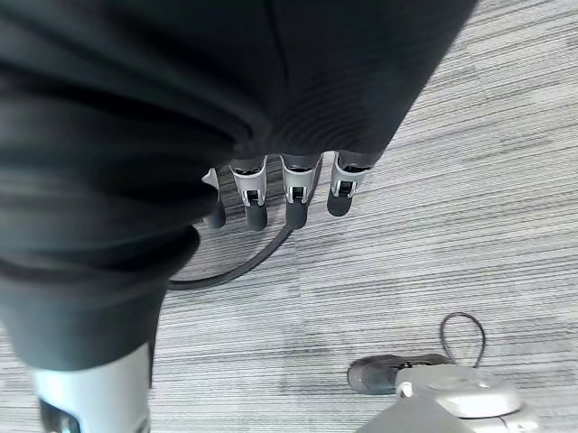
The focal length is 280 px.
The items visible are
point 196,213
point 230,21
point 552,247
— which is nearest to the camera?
point 230,21

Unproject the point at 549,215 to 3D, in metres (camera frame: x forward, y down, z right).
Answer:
(0.509, -0.027, 0.491)

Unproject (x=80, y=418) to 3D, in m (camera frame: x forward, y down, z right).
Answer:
(0.059, 0.039, -0.040)

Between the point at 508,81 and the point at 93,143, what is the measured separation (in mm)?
762

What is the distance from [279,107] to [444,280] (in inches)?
22.44

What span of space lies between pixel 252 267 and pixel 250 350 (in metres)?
0.17

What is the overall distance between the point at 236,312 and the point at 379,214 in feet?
1.19

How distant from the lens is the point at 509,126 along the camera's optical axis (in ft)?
1.79

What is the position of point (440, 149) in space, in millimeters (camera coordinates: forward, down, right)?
(569, -161, 327)

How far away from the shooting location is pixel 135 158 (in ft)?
0.16

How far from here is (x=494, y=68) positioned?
0.57 metres

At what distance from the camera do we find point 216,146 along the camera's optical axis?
0.222 feet

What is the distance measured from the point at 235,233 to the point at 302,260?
0.16 meters

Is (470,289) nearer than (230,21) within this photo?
No

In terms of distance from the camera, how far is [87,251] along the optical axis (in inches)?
1.87

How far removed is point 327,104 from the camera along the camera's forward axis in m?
0.08

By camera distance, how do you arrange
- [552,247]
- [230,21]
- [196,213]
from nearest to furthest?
[230,21] → [196,213] → [552,247]

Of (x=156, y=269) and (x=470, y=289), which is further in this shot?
(x=470, y=289)

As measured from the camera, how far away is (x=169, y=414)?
1.987 ft

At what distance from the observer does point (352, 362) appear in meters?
0.55

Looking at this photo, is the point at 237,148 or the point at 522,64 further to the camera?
the point at 522,64

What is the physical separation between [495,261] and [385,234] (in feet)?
0.64

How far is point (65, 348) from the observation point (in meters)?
0.05
